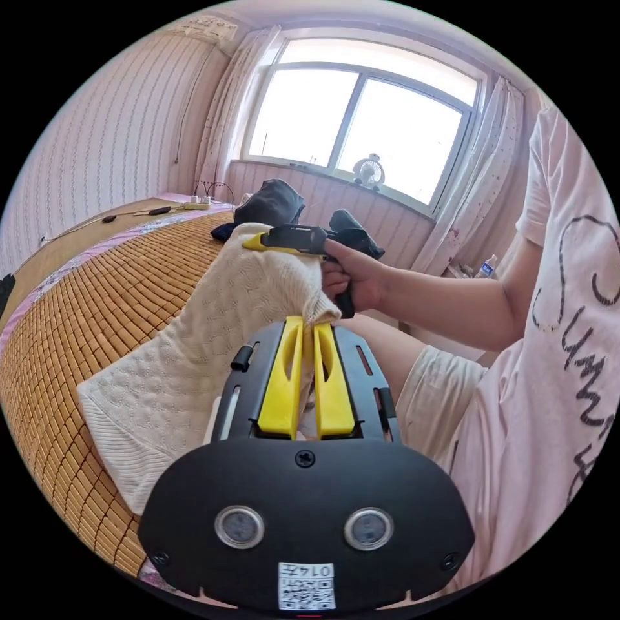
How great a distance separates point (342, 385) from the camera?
76mm

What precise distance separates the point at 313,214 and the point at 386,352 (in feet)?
5.069

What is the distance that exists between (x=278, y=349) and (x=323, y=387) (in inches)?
1.27

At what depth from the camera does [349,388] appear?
74 mm

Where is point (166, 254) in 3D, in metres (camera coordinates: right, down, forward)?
(-0.515, -0.217, 0.493)

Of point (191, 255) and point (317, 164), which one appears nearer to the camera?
point (191, 255)

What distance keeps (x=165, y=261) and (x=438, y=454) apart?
2.643ft

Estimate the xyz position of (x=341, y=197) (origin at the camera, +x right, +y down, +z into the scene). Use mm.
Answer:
(238, -1005, 1348)

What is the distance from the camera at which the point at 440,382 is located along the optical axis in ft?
0.747

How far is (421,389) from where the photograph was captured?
237mm

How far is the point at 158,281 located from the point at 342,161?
1.701m

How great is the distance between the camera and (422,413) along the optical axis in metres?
0.216

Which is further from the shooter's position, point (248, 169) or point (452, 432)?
point (248, 169)

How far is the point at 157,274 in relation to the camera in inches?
15.97

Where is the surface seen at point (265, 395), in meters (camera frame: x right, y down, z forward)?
(-0.020, 0.033, 0.070)

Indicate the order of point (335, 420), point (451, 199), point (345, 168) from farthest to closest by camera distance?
point (345, 168) → point (451, 199) → point (335, 420)

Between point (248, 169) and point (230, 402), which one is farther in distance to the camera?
point (248, 169)

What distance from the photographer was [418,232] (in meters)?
1.320

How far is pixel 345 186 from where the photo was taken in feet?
4.220

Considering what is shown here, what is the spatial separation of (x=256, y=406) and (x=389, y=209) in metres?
1.672

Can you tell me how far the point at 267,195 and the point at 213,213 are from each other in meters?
0.528

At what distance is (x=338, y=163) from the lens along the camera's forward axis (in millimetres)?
1278

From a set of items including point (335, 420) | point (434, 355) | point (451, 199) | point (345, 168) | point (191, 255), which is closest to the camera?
point (335, 420)
